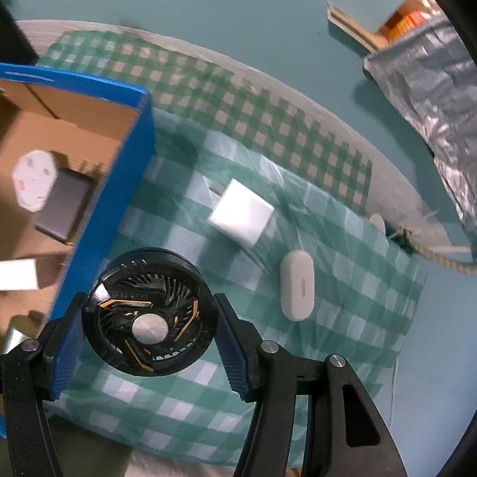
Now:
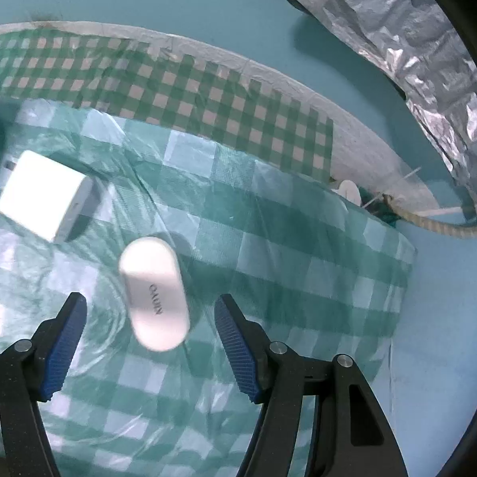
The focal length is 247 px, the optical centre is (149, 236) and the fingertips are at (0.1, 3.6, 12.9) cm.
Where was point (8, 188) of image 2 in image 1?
[219, 208]
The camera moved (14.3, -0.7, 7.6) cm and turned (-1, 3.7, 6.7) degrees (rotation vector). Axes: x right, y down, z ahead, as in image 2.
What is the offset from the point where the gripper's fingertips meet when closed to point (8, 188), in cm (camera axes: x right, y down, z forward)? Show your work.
Match in image 1: (219, 208)
Lens distortion: too large to triangulate
Depth by eye ≈ 14.5 cm
Right of the camera ≈ -9.5 cm
Down from the camera ≈ -3.2 cm
Offset = (right, down, depth) - fingertips = (-9.5, -3.2, 14.5) - (0.1, 3.6, 12.9) = (-9.6, -6.8, 1.6) cm
Between the fingers? no
